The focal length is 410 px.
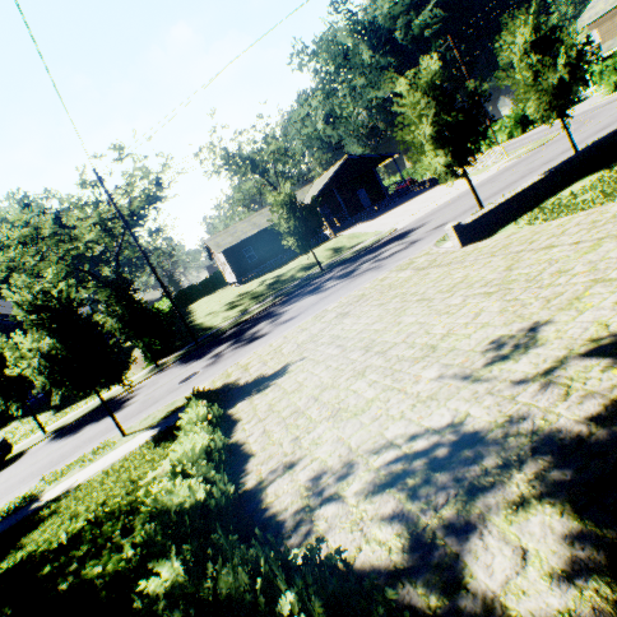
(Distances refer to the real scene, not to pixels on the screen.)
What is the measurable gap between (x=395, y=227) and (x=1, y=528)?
85.3 ft

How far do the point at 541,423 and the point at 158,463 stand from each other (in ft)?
26.4

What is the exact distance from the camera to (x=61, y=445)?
18593mm

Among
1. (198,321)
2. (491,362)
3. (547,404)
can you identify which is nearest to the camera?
(547,404)

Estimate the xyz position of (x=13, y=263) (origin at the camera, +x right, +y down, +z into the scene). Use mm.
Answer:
(-21290, -3287, 28504)

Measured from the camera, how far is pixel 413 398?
561 centimetres

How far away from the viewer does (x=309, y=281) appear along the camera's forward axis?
26.4 meters

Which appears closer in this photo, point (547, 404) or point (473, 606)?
point (473, 606)

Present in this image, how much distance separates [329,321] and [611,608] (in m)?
12.4

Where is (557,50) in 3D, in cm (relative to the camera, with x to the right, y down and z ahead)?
(1072, -1115, 1736)

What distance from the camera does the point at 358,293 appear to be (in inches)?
642

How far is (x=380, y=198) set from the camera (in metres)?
47.8

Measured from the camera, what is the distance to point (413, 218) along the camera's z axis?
29.3 m

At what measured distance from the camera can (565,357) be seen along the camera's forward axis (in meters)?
4.55

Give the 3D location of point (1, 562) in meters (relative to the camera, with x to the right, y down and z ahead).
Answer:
(-6.41, 5.29, 8.60)

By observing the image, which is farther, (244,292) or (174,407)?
(244,292)

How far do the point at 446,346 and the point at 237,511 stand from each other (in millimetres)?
3964

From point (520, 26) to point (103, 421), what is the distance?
2646 centimetres

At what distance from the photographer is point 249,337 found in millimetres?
19739

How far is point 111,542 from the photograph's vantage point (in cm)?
591

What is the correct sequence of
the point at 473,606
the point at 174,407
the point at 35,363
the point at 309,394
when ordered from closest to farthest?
the point at 473,606, the point at 309,394, the point at 35,363, the point at 174,407

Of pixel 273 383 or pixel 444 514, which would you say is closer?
pixel 444 514

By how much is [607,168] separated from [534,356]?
46.5 feet
